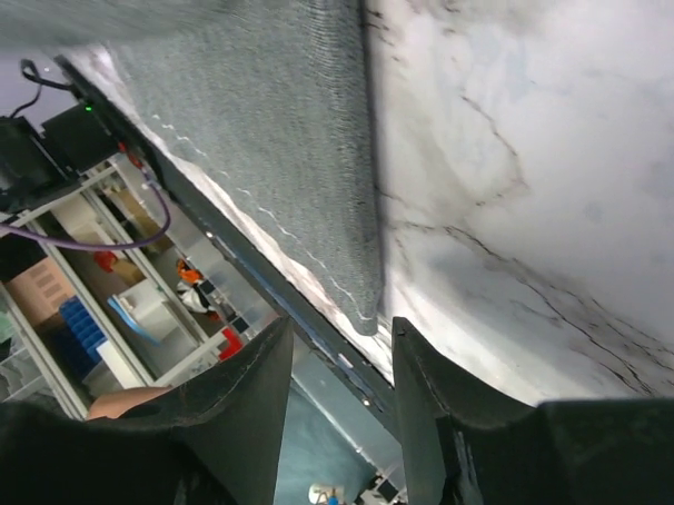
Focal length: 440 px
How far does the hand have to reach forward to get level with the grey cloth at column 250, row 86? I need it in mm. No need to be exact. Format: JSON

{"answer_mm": 73}

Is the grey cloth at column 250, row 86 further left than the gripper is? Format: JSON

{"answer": true}

